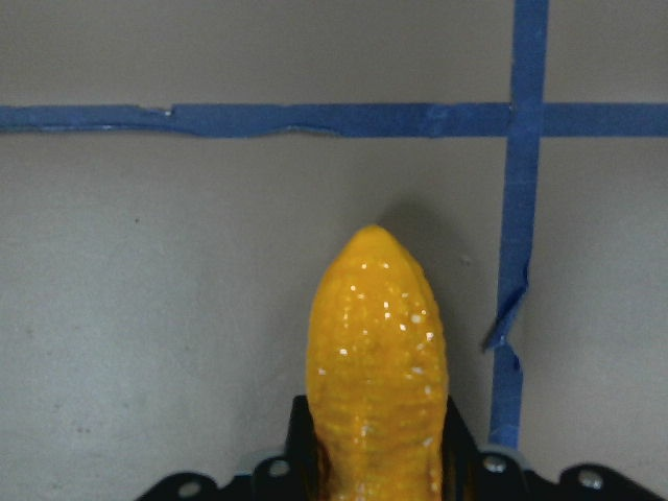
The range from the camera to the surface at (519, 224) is 15.0 cm.
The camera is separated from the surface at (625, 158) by 14.5 cm.
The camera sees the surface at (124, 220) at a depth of 15.0 cm.
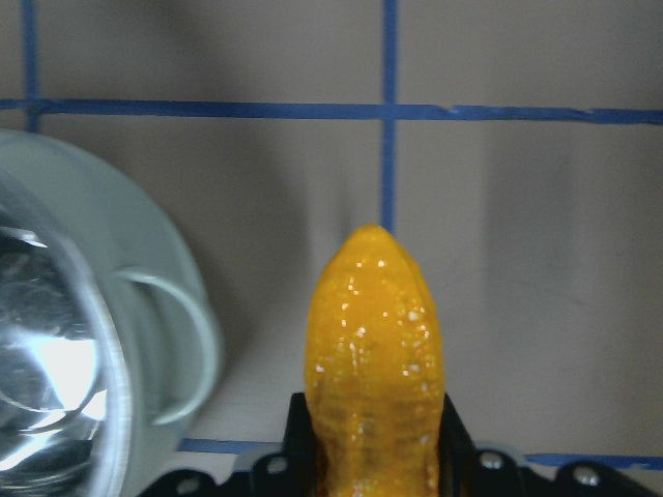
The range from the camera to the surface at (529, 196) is 32.0 cm.
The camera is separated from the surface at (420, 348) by 12.7 cm.
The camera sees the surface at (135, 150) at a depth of 32.6 cm.
